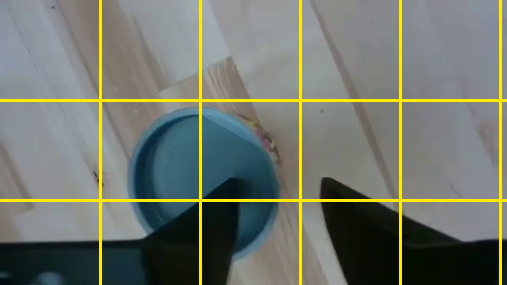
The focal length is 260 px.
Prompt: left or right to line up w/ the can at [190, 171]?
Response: Left.

